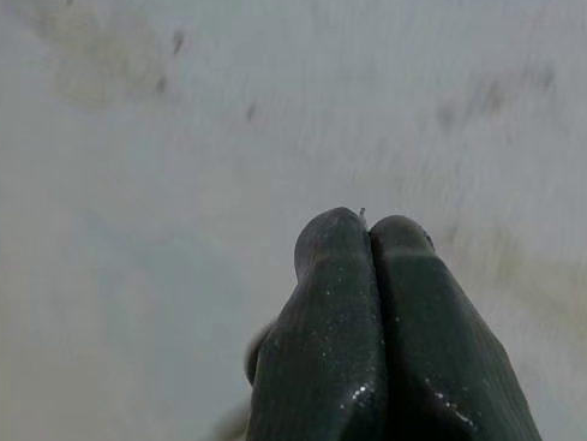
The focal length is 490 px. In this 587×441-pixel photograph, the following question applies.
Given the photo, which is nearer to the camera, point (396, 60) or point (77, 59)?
point (396, 60)

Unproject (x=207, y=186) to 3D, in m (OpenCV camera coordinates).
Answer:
(-0.051, -0.020, 0.295)

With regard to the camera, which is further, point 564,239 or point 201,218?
point 201,218

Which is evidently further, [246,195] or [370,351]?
[246,195]

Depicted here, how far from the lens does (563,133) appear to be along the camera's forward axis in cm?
20.6

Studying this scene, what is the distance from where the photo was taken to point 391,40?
222 mm

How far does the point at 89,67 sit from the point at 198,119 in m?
0.079

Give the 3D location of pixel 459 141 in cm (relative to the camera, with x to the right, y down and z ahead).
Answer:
(7.9, -3.8, 22.5)

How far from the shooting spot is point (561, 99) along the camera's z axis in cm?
20.1

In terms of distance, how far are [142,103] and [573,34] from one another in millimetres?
229

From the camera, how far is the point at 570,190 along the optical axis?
0.695 ft

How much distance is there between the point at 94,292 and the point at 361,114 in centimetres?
24.5

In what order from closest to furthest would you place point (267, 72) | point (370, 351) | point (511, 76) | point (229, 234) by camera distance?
point (370, 351), point (511, 76), point (267, 72), point (229, 234)

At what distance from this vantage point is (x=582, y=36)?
191mm

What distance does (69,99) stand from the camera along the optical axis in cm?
31.5

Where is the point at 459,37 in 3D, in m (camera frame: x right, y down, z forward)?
(0.074, -0.081, 0.210)

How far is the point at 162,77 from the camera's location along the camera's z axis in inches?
11.12

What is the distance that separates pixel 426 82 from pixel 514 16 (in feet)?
0.148

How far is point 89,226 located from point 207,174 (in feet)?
0.362

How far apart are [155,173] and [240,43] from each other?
0.329 feet

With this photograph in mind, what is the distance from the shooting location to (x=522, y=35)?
19.9 cm

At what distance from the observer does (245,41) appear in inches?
9.97

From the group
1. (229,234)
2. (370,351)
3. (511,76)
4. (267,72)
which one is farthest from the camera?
(229,234)
